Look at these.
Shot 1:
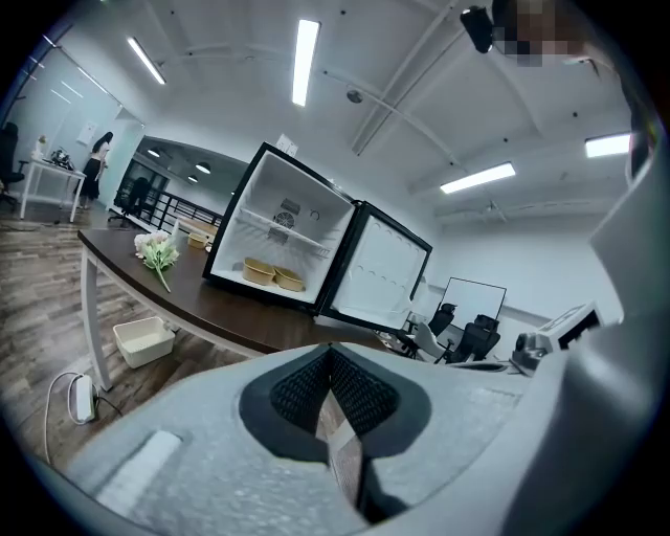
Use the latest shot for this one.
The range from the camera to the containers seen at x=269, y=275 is 0.5 meters.
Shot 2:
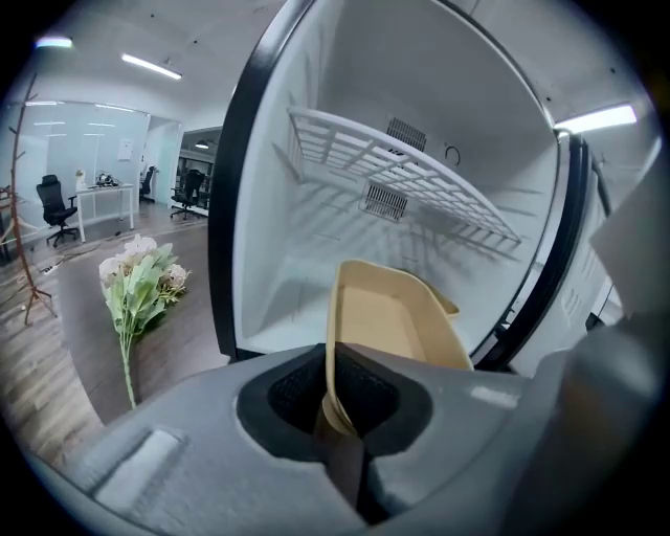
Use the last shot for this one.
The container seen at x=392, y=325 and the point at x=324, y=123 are 0.2 meters apart.
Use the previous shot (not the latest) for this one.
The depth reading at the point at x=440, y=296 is 3.2 meters.
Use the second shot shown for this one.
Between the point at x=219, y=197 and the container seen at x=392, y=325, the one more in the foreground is the point at x=219, y=197.
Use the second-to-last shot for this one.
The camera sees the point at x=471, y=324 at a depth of 1.6 meters.
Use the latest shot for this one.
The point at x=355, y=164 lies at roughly 0.2 meters from the camera.
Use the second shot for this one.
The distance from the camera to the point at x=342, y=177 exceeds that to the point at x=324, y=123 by 0.2 meters.
